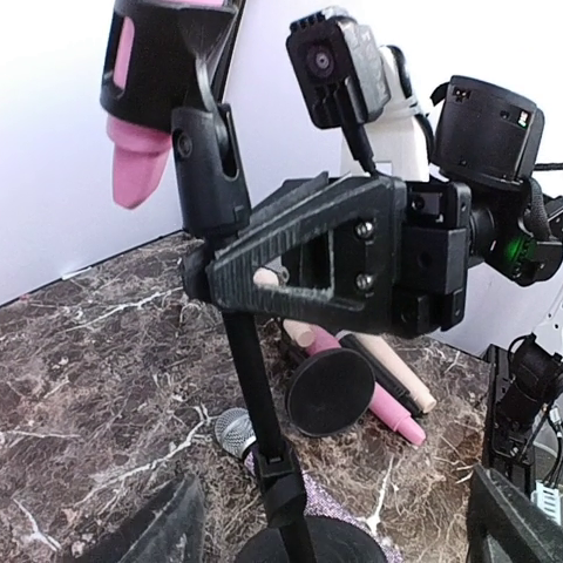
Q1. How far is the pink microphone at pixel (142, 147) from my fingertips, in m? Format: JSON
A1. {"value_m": 0.131}

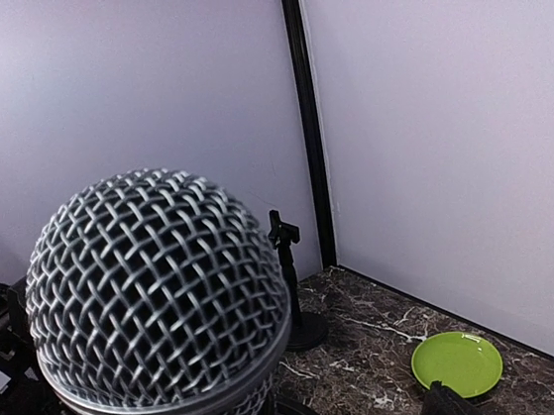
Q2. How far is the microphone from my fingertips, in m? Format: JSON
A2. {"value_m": 0.064}

